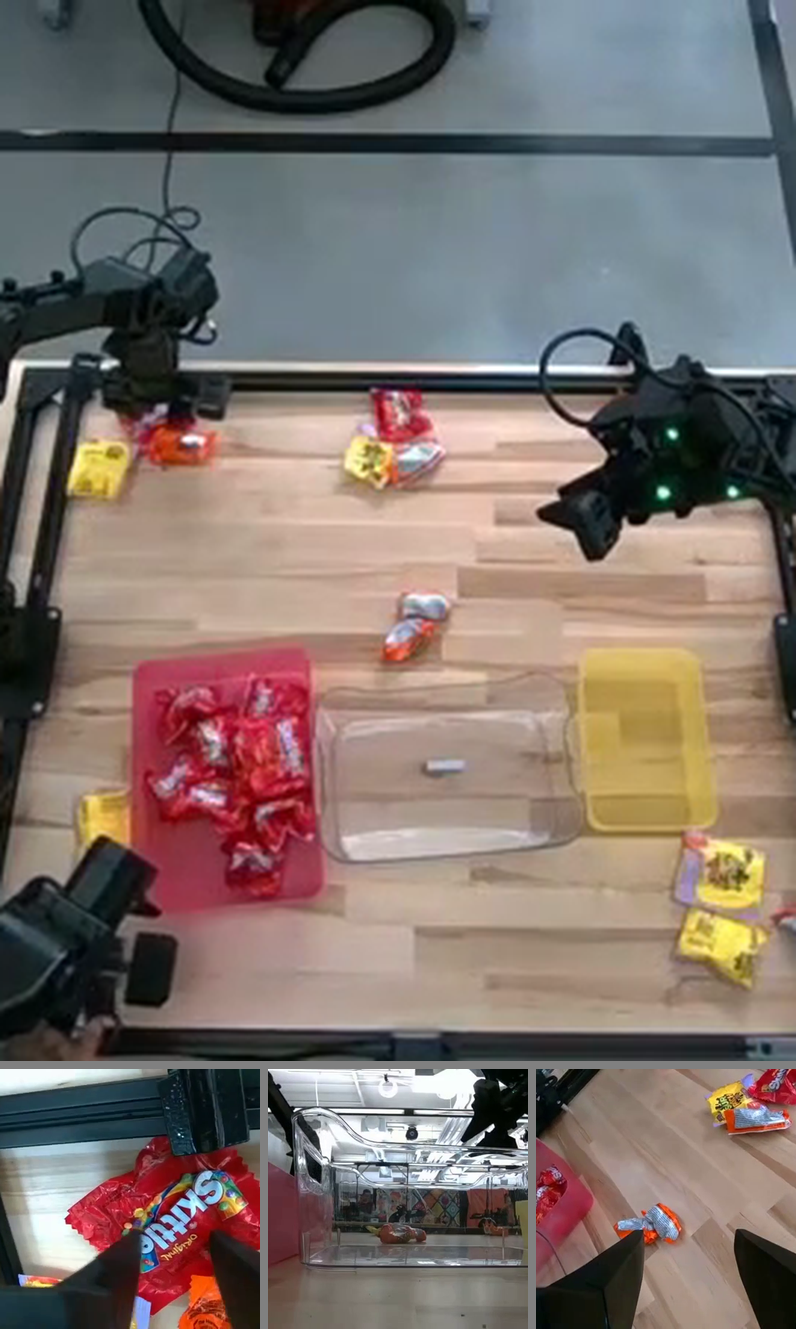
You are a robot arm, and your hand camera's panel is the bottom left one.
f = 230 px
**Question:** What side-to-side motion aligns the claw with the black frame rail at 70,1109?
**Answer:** left by 4 cm

